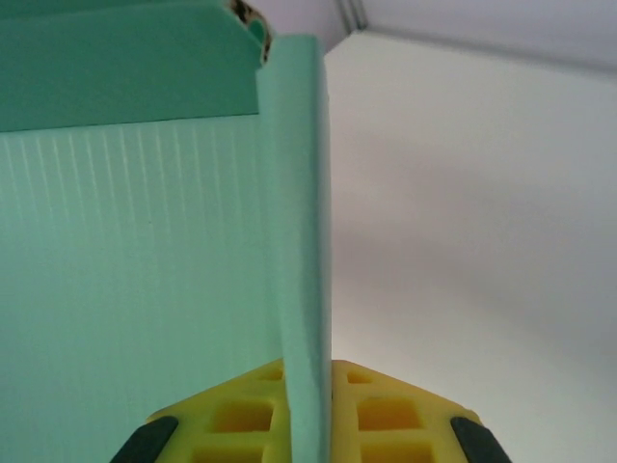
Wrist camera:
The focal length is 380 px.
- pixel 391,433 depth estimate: 6.0 centimeters
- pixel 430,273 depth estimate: 33.5 centimeters
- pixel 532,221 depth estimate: 32.2 centimeters
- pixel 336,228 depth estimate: 41.4 centimeters
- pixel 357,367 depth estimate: 8.4 centimeters
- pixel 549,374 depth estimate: 25.3 centimeters
